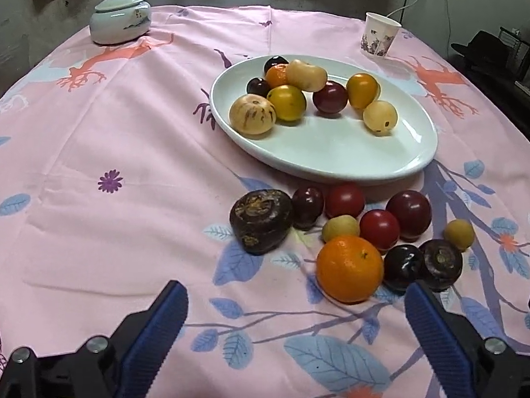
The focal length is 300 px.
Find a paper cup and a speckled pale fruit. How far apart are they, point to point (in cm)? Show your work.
Paper cup: pixel (381, 30), depth ≈ 48.7 cm
Speckled pale fruit: pixel (381, 117), depth ≈ 31.7 cm
Gap in the image plane ≈ 23.4 cm
Depth gap = 48.7 - 31.7 = 17.0 cm
Total distance = sqrt(gap in the image plane^2 + depth gap^2) = sqrt(23.4^2 + 17.0^2) = 28.9 cm
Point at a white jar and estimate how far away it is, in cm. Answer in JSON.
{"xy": [121, 19], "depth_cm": 43.0}
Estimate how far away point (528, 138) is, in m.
0.85
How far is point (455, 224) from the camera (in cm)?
23.8
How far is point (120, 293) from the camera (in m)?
0.17
